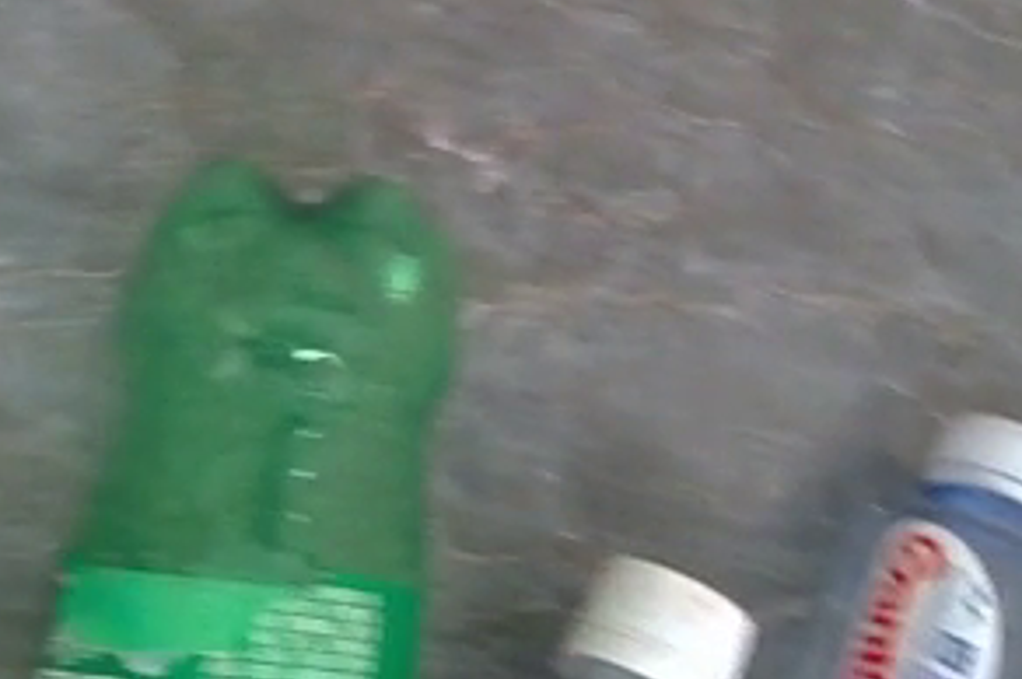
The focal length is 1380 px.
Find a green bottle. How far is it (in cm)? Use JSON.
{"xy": [229, 677], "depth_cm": 20.1}
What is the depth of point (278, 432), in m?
0.220
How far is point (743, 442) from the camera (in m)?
0.313
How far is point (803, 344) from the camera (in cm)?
32.6
